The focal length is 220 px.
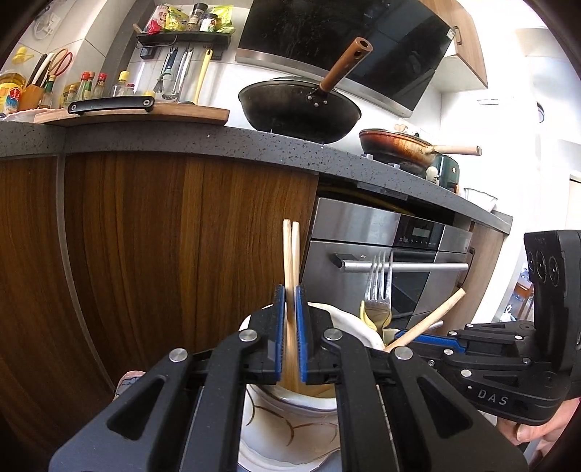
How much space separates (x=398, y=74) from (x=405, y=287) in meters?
0.93

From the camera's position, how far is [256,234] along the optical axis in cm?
36.2

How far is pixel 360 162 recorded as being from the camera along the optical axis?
0.34 meters

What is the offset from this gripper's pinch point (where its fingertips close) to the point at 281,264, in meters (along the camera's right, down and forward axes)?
(-0.011, 0.011, 0.262)

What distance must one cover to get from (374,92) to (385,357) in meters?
1.11

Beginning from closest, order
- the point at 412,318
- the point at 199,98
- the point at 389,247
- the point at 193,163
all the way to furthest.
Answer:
the point at 193,163, the point at 389,247, the point at 412,318, the point at 199,98

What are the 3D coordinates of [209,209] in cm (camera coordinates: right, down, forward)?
(-12.1, -4.4, 32.8)

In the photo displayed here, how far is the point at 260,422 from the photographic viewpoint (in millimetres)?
85

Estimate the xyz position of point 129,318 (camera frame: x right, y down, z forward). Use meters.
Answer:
(-0.314, 0.159, 0.341)

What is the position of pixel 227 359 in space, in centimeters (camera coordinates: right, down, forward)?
(-2.0, 4.0, 6.4)

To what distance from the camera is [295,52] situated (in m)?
0.66

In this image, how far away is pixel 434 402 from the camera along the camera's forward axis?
4.5 centimetres

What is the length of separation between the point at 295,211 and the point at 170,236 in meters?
0.21

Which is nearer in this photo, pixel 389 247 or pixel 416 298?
pixel 389 247

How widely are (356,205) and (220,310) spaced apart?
0.32 meters

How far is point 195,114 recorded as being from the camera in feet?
0.75

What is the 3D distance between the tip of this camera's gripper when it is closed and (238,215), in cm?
23.8

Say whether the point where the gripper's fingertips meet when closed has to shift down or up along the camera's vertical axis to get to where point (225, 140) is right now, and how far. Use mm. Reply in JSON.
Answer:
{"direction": "up", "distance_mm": 168}

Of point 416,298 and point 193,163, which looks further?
point 416,298

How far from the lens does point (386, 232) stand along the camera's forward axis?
0.44 meters

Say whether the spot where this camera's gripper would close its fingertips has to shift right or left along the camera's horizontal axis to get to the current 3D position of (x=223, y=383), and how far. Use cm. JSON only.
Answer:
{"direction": "left", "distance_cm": 1.9}

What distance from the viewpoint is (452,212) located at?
0.53 m

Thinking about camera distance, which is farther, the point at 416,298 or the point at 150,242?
the point at 416,298

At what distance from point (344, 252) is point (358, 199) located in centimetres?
11.0

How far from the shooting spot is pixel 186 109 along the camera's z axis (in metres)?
0.22

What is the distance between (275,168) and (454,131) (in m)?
1.28

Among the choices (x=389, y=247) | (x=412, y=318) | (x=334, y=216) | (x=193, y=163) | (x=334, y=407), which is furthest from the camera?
(x=412, y=318)
